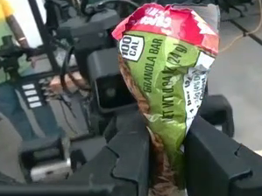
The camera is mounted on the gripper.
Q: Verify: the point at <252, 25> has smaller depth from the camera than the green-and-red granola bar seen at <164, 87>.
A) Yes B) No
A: B
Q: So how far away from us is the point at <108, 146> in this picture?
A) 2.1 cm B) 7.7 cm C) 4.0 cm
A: B
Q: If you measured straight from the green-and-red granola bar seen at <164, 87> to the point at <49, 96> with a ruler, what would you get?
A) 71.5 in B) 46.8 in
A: A
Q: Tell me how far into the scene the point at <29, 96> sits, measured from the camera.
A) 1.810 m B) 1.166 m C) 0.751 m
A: A
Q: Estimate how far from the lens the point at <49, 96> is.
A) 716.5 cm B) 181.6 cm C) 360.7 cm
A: B
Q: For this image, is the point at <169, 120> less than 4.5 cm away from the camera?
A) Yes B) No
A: B
